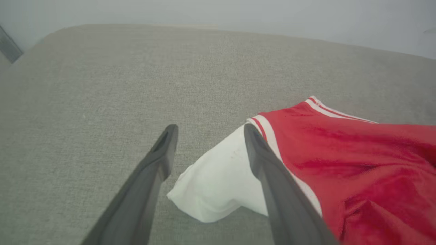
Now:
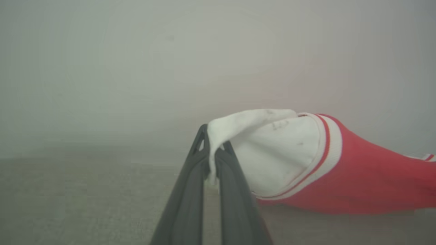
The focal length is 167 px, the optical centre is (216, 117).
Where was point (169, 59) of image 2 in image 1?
out of view
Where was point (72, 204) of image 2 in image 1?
[127, 28]
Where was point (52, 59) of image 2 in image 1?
out of view
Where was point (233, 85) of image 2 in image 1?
out of view
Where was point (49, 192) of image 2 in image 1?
[110, 25]
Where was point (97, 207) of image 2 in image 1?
[142, 28]
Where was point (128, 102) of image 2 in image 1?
out of view
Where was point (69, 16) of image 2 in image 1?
out of view
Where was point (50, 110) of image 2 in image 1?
out of view
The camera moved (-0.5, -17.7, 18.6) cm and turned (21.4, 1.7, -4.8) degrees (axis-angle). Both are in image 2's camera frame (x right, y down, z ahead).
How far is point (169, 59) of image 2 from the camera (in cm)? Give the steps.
Same point in image 1: out of view, so can't triangulate
Estimated depth ≈ 27.9 cm
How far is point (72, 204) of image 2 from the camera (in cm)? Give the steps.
Same point in image 1: (127, 28)
Lens distortion: too large to triangulate
Estimated depth ≈ 20.1 cm
